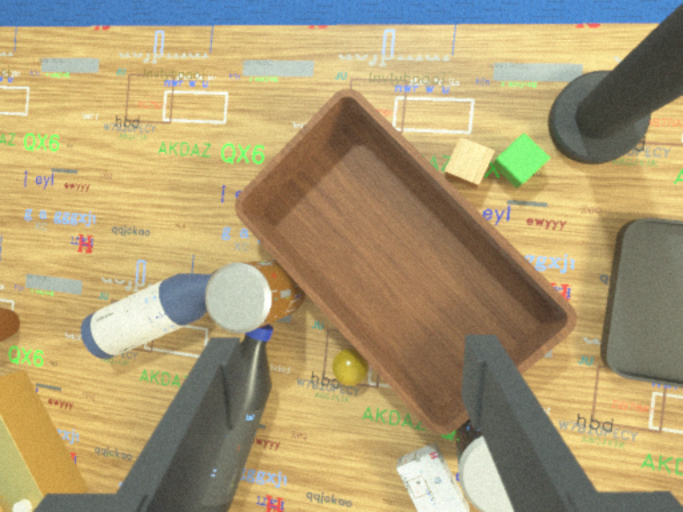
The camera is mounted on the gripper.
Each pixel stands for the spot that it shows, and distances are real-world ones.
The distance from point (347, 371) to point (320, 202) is 18.9 cm.
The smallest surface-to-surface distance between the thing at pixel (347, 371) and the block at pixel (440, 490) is 9.7 cm.
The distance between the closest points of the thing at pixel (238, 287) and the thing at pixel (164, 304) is 1.1 cm.
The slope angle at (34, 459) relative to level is 90°.
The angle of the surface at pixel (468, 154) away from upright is 90°.
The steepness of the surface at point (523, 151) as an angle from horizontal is 0°.
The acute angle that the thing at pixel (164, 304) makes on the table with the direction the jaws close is 22°.
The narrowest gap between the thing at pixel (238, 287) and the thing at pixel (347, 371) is 6.8 cm.
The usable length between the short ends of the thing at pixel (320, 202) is 30.1 cm.
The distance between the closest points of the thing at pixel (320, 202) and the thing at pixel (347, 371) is 1.3 cm.
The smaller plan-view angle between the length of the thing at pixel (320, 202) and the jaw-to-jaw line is 47°.
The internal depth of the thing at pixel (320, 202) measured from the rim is 6.3 cm.
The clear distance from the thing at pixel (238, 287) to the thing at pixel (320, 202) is 0.5 cm.
